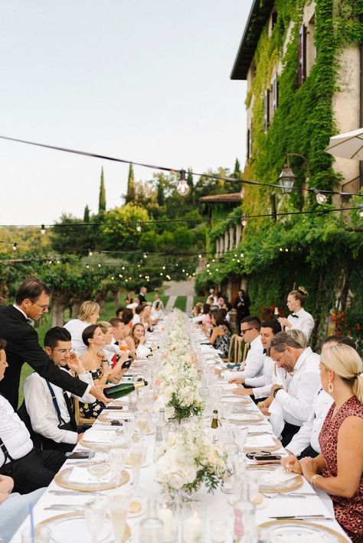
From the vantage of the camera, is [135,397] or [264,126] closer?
[135,397]

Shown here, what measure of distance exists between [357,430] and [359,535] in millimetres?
555

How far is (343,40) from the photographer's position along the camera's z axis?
11.2 m

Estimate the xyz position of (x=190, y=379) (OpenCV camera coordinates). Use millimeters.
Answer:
(59, 724, 3420)

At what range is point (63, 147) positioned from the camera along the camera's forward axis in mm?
4711

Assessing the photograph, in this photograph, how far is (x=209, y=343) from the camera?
32.4 feet

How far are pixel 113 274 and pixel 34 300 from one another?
24483 millimetres

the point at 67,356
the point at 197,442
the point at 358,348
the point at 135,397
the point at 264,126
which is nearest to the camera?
the point at 197,442

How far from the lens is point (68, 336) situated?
13.5 ft

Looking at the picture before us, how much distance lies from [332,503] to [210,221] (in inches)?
1289

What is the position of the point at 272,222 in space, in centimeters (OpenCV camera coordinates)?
(280, -152, 1579)

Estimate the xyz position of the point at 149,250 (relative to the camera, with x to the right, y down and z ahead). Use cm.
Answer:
(-269, -179, 4338)

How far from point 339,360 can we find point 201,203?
3038 cm

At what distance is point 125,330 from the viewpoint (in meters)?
8.30

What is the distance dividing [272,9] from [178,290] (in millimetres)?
34156

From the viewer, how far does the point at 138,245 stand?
4322cm

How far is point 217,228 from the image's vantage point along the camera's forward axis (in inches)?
1143

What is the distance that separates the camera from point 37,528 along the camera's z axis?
1921 mm

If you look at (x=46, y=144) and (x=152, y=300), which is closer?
(x=46, y=144)

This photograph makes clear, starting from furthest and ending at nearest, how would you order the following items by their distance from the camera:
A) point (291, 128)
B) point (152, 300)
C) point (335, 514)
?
1. point (152, 300)
2. point (291, 128)
3. point (335, 514)

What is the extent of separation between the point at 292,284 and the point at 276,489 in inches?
455

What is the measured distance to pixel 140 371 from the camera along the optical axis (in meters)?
6.38

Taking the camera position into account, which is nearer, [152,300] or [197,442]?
[197,442]
